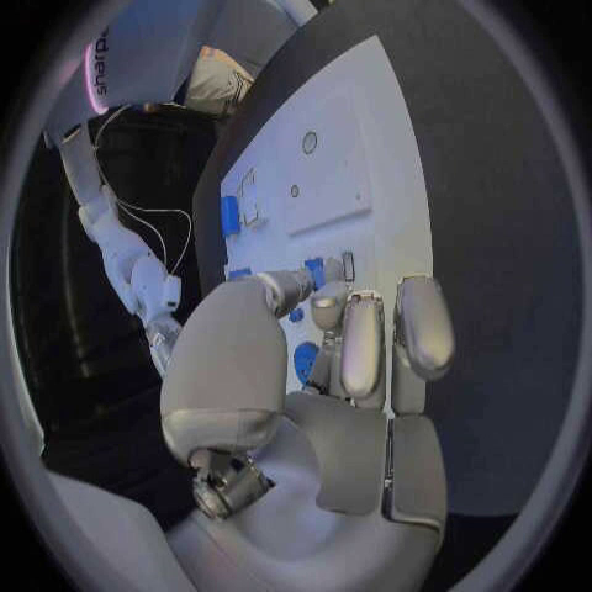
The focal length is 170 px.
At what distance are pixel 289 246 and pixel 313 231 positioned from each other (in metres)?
0.043

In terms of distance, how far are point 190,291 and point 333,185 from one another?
1115 mm

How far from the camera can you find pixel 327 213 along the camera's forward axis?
0.539 ft

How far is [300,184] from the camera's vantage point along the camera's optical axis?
181 mm

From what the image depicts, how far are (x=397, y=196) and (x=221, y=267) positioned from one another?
405 millimetres

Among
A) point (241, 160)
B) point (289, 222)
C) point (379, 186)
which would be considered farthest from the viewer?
point (241, 160)

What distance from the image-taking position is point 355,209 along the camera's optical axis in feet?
0.469

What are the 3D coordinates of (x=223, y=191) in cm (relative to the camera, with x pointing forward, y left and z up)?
(32.8, 16.8, 18.8)

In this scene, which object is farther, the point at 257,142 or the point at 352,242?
the point at 257,142

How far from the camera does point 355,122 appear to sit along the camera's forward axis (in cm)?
12.5

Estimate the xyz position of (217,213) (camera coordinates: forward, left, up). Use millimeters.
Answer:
(379, 206, 167)

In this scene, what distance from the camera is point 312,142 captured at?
15.8 cm

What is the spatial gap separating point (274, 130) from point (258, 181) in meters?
0.069

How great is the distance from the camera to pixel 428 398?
0.122 metres

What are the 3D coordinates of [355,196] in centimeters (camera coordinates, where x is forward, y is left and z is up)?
(14.0, -5.3, 7.4)

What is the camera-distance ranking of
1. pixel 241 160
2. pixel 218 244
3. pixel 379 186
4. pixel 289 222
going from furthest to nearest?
pixel 218 244 → pixel 241 160 → pixel 289 222 → pixel 379 186

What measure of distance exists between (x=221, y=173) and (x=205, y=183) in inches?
5.36

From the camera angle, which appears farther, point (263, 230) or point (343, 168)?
point (263, 230)

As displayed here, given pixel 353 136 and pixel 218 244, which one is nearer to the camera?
pixel 353 136

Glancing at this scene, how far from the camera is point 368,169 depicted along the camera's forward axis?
0.431 ft

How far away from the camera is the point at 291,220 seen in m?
0.200

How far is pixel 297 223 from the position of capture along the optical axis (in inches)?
7.63

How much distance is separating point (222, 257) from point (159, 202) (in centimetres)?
87.4
